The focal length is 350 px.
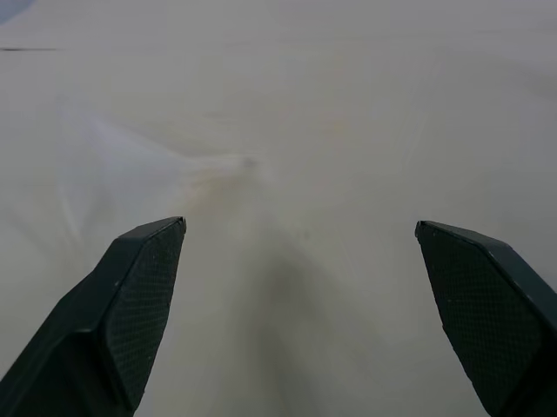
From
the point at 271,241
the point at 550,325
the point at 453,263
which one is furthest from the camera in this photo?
the point at 271,241

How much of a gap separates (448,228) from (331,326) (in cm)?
5.6

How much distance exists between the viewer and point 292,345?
11.9 centimetres

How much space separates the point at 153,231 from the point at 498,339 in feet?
0.25

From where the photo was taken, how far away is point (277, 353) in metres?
0.12

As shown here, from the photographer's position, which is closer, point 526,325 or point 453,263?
point 526,325

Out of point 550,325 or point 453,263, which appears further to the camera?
point 453,263

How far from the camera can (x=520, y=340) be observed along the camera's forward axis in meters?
0.06

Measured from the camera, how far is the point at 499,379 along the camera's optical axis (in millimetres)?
65

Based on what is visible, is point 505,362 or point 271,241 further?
point 271,241

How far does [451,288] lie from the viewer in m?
0.08

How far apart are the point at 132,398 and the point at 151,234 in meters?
0.03

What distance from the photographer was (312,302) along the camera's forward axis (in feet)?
0.42

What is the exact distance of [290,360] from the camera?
0.380 ft

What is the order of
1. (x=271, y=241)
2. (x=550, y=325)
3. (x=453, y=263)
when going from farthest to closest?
(x=271, y=241)
(x=453, y=263)
(x=550, y=325)

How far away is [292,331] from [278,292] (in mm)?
16

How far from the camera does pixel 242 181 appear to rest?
0.18m

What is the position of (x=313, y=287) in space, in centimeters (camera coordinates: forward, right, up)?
(13.3, 1.4, -3.0)

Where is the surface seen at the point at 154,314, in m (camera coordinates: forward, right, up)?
(0.075, -0.028, -0.023)

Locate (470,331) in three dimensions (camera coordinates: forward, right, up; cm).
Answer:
(7.4, 4.2, -2.7)

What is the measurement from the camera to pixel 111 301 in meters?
0.06

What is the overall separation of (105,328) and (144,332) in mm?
16
